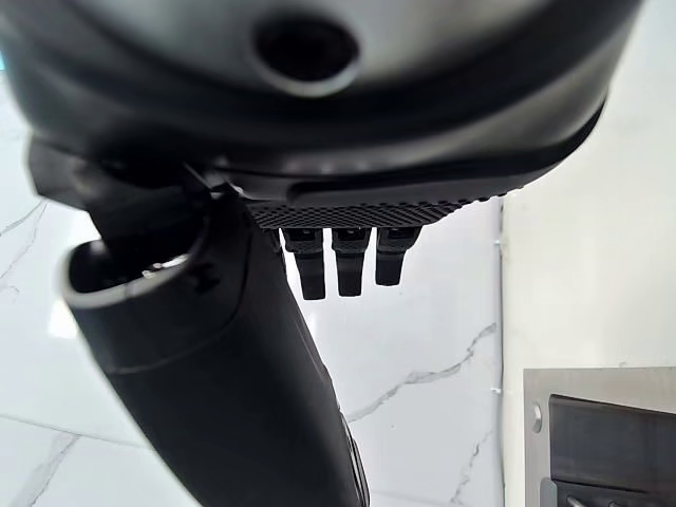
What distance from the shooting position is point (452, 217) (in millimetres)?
530

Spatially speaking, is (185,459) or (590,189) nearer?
(185,459)

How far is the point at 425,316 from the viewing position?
1.671ft

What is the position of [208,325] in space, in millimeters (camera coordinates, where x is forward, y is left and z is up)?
(55, 22, -11)

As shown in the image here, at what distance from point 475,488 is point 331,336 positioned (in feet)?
0.973

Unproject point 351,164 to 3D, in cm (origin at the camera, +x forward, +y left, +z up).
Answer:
(6.1, -0.3, 1.9)

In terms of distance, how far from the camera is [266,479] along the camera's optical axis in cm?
7.2

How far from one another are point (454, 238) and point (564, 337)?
0.758ft

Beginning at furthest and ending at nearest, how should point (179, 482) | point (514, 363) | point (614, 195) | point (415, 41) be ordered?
1. point (514, 363)
2. point (614, 195)
3. point (179, 482)
4. point (415, 41)

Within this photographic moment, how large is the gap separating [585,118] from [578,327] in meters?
0.305

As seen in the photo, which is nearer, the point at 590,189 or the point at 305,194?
the point at 305,194

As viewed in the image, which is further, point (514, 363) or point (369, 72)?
point (514, 363)

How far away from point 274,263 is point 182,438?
0.038 metres

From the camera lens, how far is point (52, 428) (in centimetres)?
44.0

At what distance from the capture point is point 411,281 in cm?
52.5

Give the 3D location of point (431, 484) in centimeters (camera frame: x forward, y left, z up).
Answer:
(46.4, -13.7, -31.9)

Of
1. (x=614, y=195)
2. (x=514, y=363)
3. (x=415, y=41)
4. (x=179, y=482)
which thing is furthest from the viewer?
(x=514, y=363)

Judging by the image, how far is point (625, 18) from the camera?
0.197ft

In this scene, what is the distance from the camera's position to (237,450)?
0.066m

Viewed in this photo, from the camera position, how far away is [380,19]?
0.045 m

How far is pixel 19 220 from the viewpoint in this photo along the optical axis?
1.715 ft

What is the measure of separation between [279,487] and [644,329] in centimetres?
26.2
